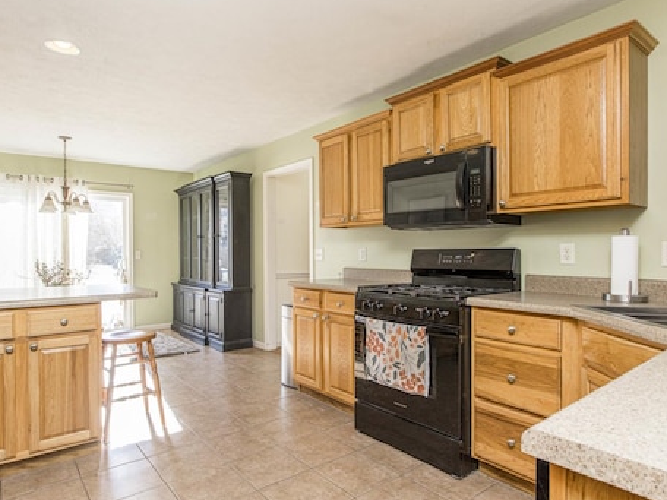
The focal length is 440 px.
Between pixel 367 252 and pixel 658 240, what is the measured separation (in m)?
2.01

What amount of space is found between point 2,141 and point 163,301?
2790 mm

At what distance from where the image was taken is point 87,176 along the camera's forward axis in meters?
5.63

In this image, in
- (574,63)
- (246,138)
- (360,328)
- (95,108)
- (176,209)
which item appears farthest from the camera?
(176,209)

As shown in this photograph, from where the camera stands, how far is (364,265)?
12.4 feet

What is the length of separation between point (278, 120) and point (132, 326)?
12.3 ft

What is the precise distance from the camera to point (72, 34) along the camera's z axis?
2.42 metres

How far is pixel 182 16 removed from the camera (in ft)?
7.48

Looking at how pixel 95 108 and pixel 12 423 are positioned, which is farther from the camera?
pixel 95 108

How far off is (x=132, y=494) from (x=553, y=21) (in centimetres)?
325

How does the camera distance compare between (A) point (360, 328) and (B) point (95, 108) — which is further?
(B) point (95, 108)

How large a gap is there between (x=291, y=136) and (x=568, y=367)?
345 centimetres

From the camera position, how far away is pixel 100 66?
2844mm

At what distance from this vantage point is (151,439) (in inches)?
105

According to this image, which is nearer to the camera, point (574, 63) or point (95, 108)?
point (574, 63)

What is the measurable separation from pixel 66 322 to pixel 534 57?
111 inches

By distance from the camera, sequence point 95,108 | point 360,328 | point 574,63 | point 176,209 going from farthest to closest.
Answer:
point 176,209 > point 95,108 > point 360,328 > point 574,63

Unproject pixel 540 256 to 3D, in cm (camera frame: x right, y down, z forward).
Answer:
(118, 4, 261)

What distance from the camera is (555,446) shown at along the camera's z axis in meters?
0.63

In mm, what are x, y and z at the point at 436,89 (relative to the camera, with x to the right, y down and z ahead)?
(621, -974, 2742)

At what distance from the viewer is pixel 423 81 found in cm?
323

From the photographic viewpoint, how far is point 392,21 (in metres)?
2.41

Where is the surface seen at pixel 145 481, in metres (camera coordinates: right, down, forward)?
(-0.95, 1.17, 2.16)
